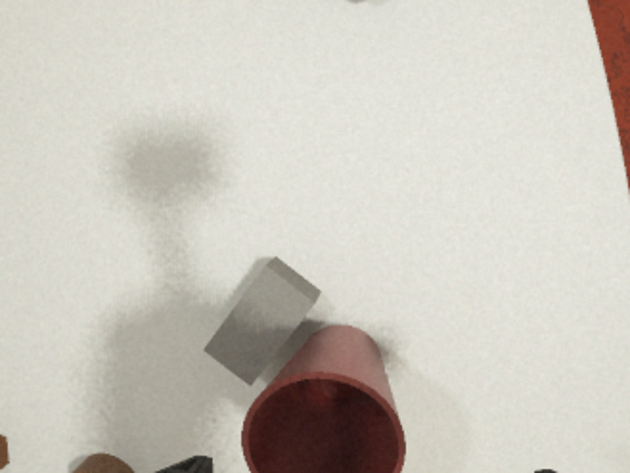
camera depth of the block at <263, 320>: 30.7 centimetres.
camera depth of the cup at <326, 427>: 30.2 centimetres.
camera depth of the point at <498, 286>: 32.0 centimetres.
